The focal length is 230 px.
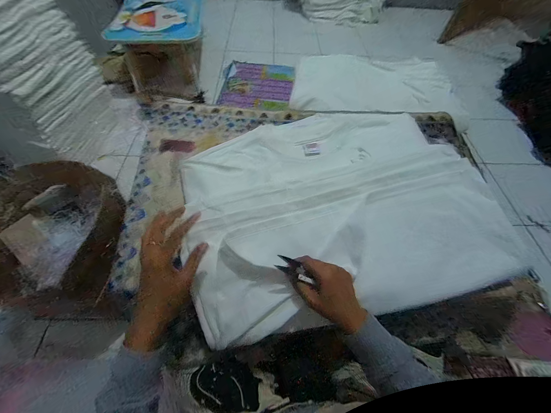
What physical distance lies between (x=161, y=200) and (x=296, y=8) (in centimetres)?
203.6

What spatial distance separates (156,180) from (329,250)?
14.65 inches

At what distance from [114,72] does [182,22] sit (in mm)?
427

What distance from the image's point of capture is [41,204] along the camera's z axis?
0.548 meters

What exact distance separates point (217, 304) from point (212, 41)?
5.790 ft

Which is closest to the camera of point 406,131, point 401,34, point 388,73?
point 406,131

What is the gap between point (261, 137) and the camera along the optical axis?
50.9 centimetres

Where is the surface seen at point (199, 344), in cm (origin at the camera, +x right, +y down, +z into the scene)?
(-13.9, 25.3, 42.5)

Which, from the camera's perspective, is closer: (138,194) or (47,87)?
(138,194)

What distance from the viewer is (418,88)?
898 millimetres

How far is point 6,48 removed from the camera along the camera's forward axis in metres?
0.638

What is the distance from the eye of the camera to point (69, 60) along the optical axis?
2.648ft

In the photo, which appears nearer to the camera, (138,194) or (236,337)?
(236,337)

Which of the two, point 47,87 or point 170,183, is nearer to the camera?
point 170,183

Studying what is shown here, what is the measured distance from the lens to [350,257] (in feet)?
1.386

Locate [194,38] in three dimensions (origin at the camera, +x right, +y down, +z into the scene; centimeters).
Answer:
(-38.7, -79.9, 110.3)

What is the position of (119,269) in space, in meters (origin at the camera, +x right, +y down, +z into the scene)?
(-0.279, 0.112, 0.414)

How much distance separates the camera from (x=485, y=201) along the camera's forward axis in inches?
17.27

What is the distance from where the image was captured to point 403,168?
47.9cm

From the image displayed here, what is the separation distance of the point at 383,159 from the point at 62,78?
1058 millimetres

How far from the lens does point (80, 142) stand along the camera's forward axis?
86.6 centimetres

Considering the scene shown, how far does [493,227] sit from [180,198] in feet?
1.938

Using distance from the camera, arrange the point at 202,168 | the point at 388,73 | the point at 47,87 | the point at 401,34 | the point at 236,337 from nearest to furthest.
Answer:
the point at 236,337, the point at 202,168, the point at 47,87, the point at 388,73, the point at 401,34
